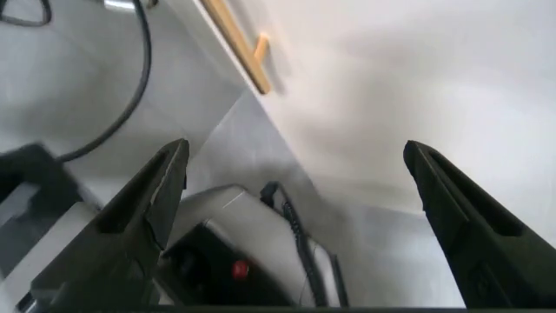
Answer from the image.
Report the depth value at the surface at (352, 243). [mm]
681 mm

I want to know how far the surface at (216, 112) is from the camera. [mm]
901 mm

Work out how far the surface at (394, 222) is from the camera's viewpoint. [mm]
652 mm

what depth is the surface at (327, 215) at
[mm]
729 mm

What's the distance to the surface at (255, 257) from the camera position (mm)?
649 mm

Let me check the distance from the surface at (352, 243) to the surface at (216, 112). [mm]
555 mm

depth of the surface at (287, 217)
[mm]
718 mm

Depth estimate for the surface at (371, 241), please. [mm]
665 mm

